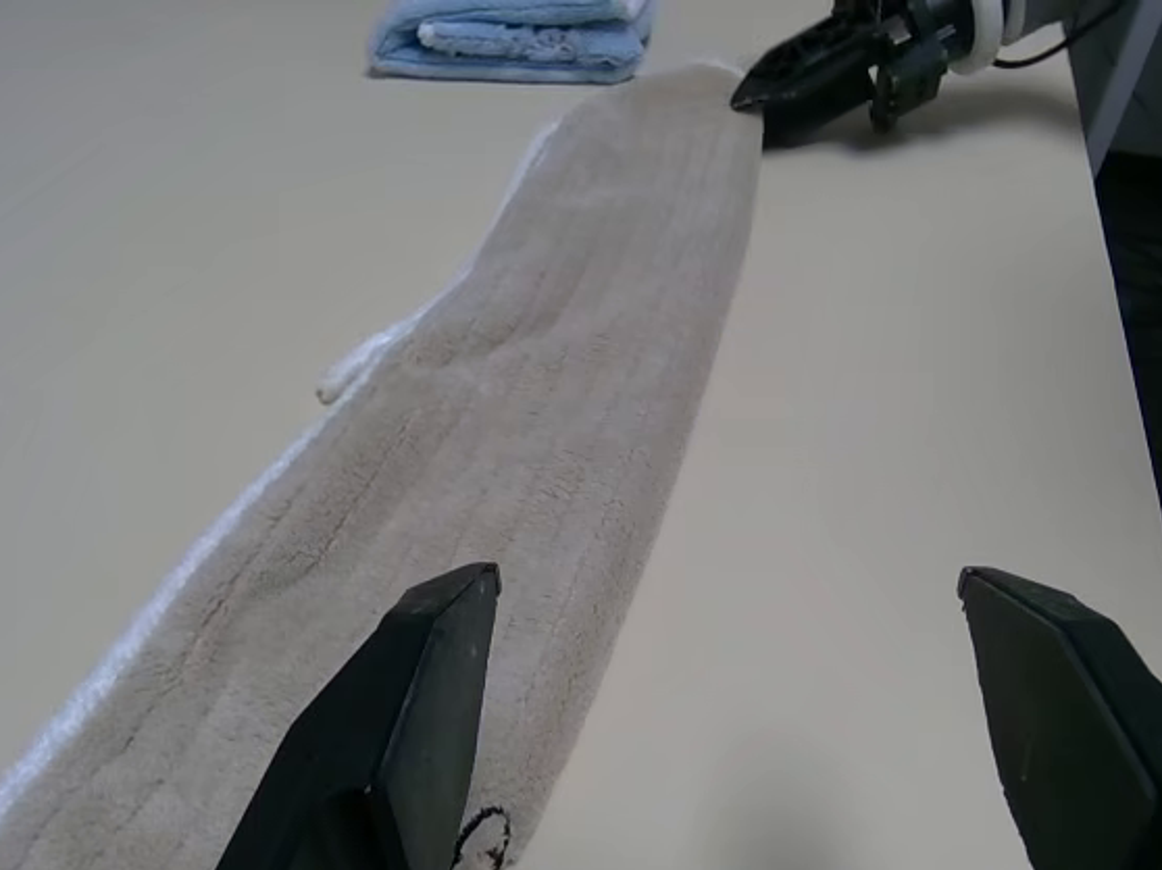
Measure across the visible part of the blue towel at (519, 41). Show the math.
Actual size: about 16.5 cm
Endpoints: (371, 41), (644, 41)
Size in the image = 644 - 371 = 273 px
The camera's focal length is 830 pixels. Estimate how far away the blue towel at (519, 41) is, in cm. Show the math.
Depth = focal length * actual size / size in the image = 830 * 16.5 / 273 = 50.2 cm
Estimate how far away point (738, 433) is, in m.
0.301
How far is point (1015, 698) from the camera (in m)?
0.104
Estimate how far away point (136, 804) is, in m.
0.200
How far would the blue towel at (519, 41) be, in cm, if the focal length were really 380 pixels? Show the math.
Depth = focal length * actual size / size in the image = 380 * 16.5 / 273 = 23.0 cm
